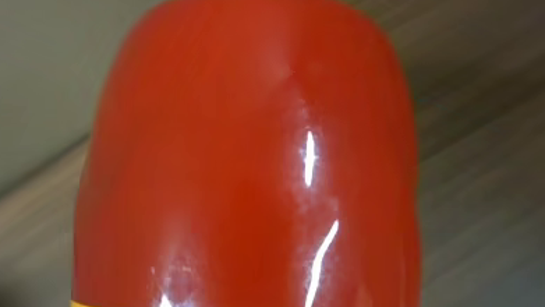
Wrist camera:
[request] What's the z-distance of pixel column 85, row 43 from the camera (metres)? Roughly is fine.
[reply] 0.24 metres
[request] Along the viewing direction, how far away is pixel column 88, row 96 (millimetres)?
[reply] 241 millimetres
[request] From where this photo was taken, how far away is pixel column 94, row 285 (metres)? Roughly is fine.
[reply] 0.07 metres
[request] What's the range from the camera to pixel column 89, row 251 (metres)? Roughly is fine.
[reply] 0.07 metres
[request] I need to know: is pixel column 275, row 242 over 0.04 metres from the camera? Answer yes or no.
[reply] yes
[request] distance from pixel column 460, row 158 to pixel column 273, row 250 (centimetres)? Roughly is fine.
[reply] 22 centimetres
